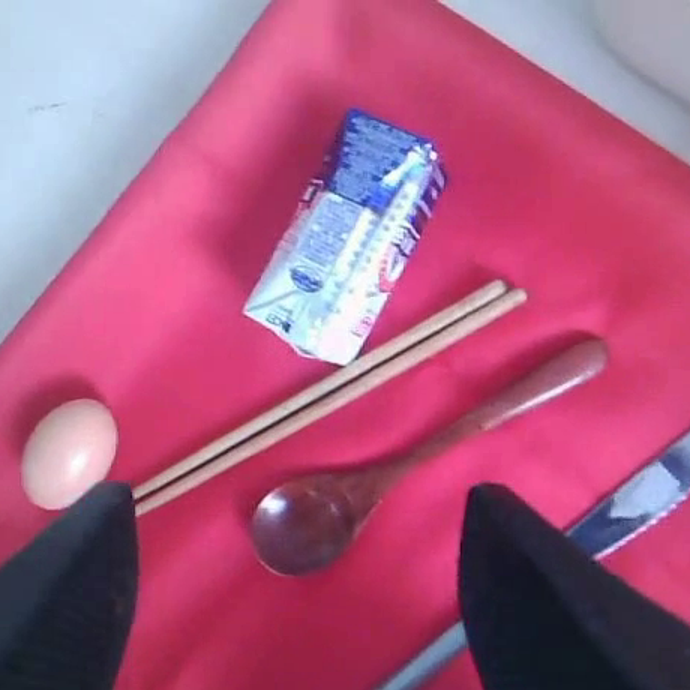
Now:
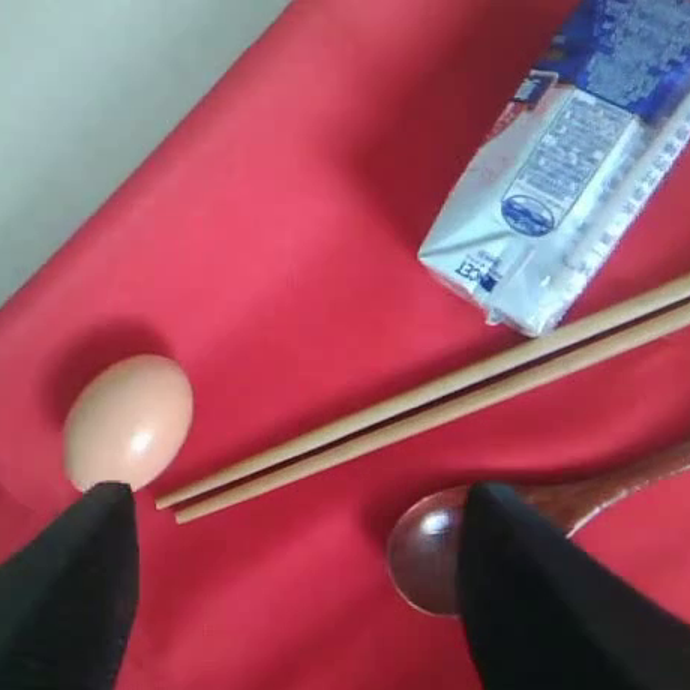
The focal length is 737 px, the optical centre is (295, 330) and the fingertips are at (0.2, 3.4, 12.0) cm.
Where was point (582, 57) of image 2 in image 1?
[333, 171]
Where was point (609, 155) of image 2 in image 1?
[351, 235]
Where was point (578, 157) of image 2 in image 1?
[333, 238]
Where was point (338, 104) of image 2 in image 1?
[202, 206]
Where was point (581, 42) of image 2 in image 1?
[333, 161]
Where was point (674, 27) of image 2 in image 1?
[386, 148]
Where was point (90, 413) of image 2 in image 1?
[39, 445]
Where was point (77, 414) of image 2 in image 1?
[32, 450]
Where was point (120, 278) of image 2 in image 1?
[62, 342]
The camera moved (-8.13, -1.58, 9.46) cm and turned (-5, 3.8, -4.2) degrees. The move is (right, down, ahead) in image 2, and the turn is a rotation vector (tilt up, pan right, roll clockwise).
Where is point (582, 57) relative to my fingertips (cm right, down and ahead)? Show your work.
In image 1: (333, 171)
Lens distortion: small
Without the rotation = (333, 171) rotated by (5, -3.8, 4.2) degrees = (299, 104)
Shift in x = 299 - 582 = -283 px
Pixels from centre = 299 - 295 = 4 px
Depth = (focal length · move right - pixels from centre · move ahead) / shift = (737 · (-8.13) - 4 · 9.46) / (-283) = (-5991.81 - 37.84) / (-283) = -6029.65 / (-283) = 21.3 cm
Right of the camera = (x - centre x) · depth / focal length = (582 - 295) · 21.3 / 737 = 8.3 cm
Down from the camera = (y - centre y) · depth / focal length = (57 - 330) · 21.3 / 737 = -7.9 cm
From the fingertips = (right, down, depth) - fingertips = (8.3, -7.9, 21.3) - (0.2, 3.4, 12.0) = (8.1, -11.3, 9.3) cm
Between the fingers? no
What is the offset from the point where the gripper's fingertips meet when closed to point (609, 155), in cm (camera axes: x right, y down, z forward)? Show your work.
In image 1: (351, 235)
Lens distortion: small
Without the rotation = (351, 235) rotated by (5, -3.8, 4.2) degrees = (312, 172)
Shift in x = 312 - 609 = -297 px
Pixels from centre = 312 - 295 = 17 px
Depth = (focal length · move right - pixels from centre · move ahead) / shift = (737 · (-8.13) - 17 · 9.46) / (-297) = (-5991.81 - 160.82) / (-297) = -6152.63 / (-297) = 20.7 cm
Right of the camera = (x - centre x) · depth / focal length = (609 - 295) · 20.7 / 737 = 8.8 cm
Down from the camera = (y - centre y) · depth / focal length = (155 - 330) · 20.7 / 737 = -4.9 cm
From the fingertips = (right, down, depth) - fingertips = (8.8, -4.9, 20.7) - (0.2, 3.4, 12.0) = (8.6, -8.3, 8.7) cm
Between the fingers? no
